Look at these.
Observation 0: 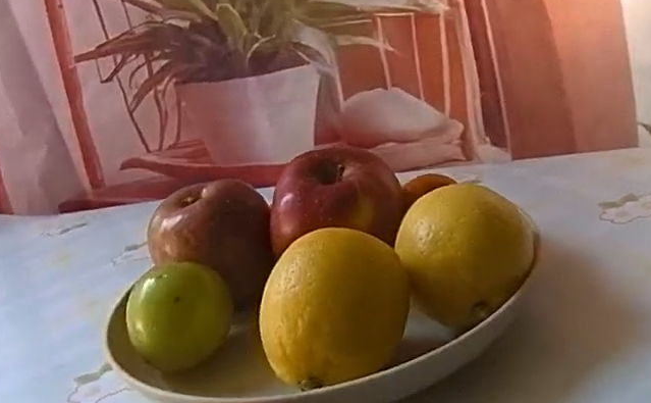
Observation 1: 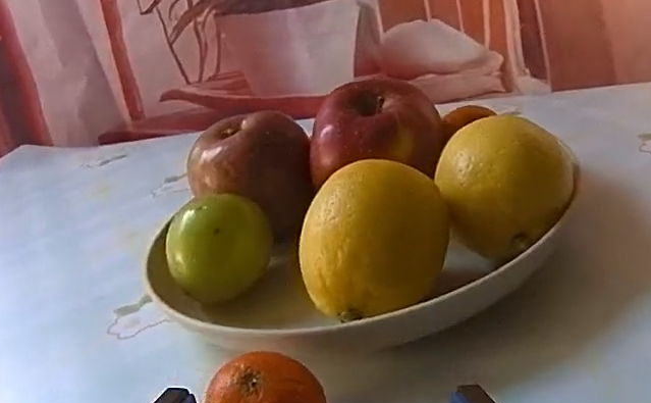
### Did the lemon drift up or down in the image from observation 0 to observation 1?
Up

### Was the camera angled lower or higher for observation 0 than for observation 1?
Higher

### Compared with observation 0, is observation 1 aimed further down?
Yes

